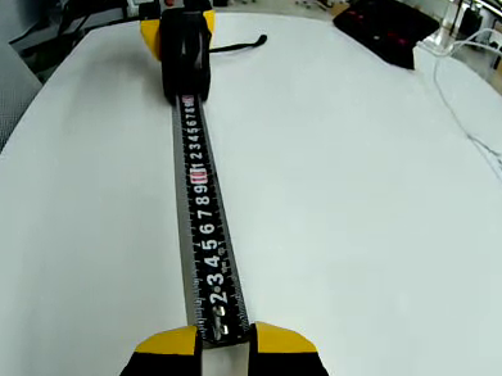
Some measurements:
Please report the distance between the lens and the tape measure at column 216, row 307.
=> 12.1 centimetres.
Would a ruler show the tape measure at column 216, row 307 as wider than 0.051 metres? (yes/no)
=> No.
